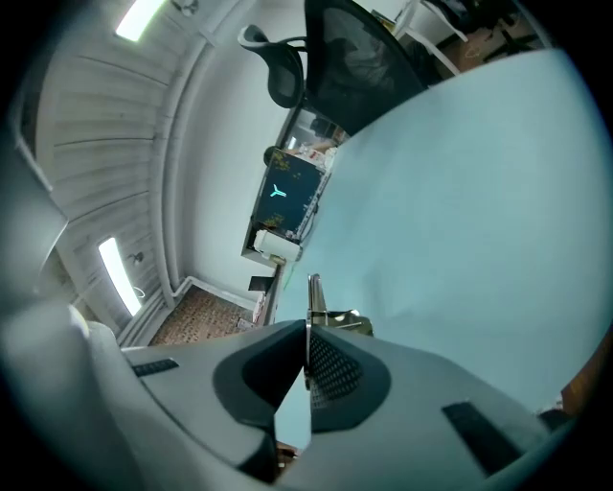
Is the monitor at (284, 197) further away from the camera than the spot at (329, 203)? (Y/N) Y
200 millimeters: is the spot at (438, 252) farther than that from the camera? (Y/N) N
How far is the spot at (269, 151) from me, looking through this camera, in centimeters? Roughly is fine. 96 centimeters
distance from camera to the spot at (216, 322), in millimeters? 2133 millimeters
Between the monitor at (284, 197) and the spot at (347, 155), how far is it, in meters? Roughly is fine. 0.32 meters
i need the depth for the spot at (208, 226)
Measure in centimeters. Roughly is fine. 195 centimeters
